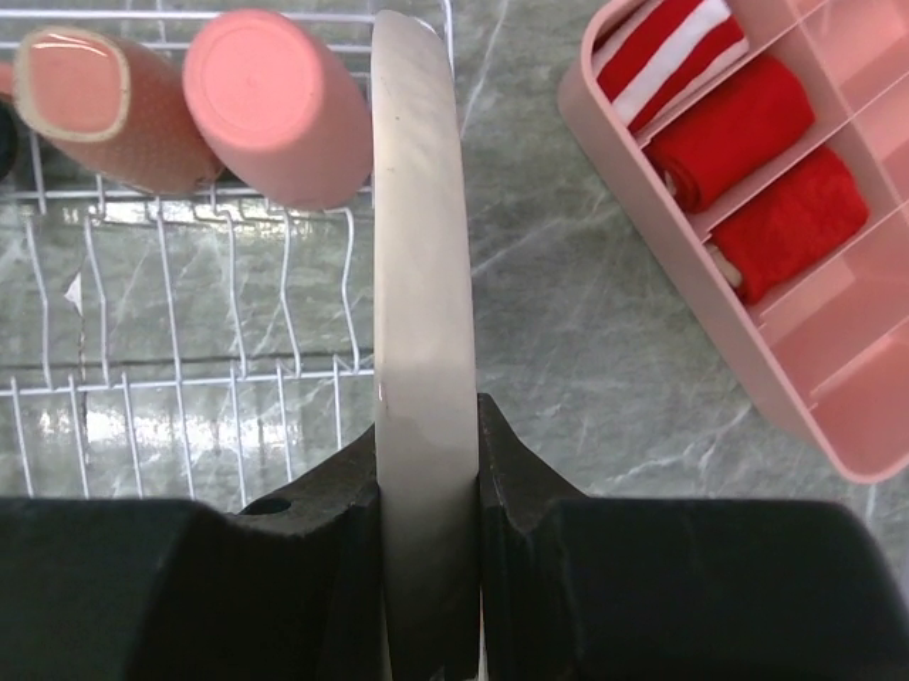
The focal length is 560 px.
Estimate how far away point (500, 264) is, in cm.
36.1
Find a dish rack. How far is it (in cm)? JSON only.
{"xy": [171, 380], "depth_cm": 34.9}
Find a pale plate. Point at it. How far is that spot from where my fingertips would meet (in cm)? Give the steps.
Where the fingertips would meet: at (445, 406), depth ≈ 14.9 cm
Pale plate: at (422, 270), depth ≈ 9.1 cm
Ahead = object depth - fingertip depth = 9.1 - 14.9 = -5.8 cm
Right of the fingertips ≈ -0.2 cm
Down from the fingertips ≈ -2.9 cm
Distance = √(ahead² + right² + down²) = √((-5.8)² + (-0.2)² + (-2.9)²) = 6.5 cm
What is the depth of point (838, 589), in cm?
3.0
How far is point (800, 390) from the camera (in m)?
0.335
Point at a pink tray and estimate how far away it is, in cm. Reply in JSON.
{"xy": [817, 355], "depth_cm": 35.3}
